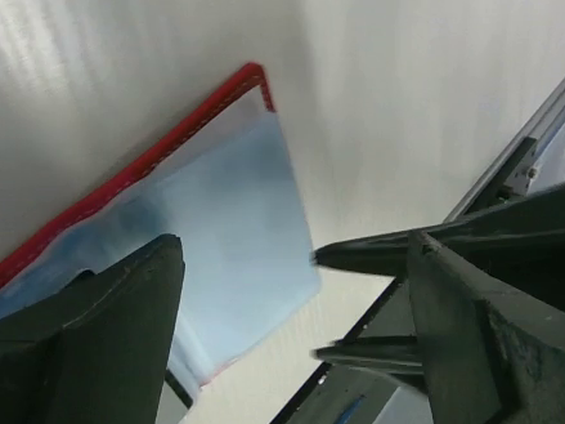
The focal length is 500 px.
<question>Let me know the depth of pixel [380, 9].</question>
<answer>Approximately 20.8 centimeters</answer>
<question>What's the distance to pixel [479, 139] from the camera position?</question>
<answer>Approximately 37.0 centimeters</answer>
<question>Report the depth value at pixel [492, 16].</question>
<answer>Approximately 30.3 centimeters</answer>
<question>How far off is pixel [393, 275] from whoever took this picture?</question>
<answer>Approximately 17.1 centimeters</answer>
